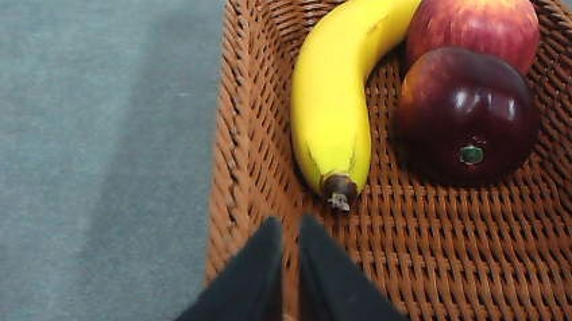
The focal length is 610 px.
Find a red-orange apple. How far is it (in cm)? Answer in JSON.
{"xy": [476, 12], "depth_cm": 32.0}
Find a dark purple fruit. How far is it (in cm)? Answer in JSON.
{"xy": [467, 113], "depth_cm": 27.2}
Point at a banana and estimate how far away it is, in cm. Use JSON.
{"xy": [341, 49], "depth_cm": 32.8}
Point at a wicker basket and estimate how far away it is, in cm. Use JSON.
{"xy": [564, 275], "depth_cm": 25.9}
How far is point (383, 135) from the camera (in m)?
0.334
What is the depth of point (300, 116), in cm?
29.0
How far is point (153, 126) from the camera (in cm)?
34.4
